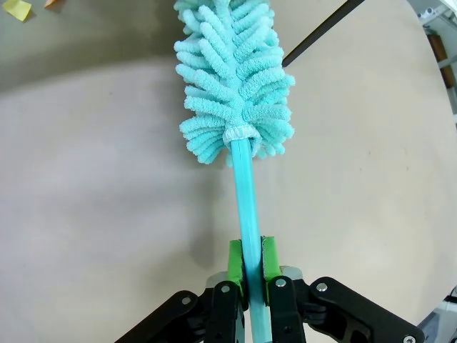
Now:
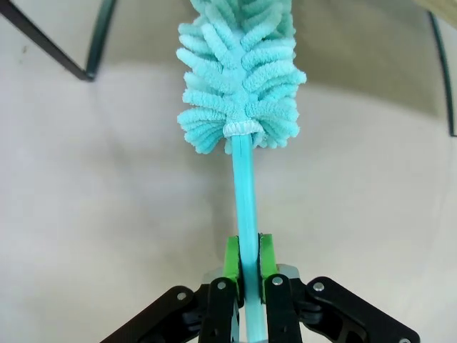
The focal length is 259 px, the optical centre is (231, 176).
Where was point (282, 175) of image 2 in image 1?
[32, 158]
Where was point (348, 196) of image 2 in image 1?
[108, 164]
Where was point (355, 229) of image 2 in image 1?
[128, 200]
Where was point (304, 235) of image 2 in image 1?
[66, 216]
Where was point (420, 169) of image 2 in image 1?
hidden
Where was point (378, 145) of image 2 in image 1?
[143, 98]
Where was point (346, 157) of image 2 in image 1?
[98, 122]
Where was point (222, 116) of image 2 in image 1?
moved
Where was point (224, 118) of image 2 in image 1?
moved
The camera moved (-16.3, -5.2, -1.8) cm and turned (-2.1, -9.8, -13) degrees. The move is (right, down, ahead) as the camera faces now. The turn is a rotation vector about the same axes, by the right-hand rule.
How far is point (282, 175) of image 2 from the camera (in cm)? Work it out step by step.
In image 1: (32, 158)
Lens distortion: too large to triangulate
Depth ≈ 20.7 cm
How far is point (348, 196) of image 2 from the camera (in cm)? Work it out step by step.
In image 1: (108, 164)
Lens distortion: too large to triangulate
Depth ≈ 21.7 cm
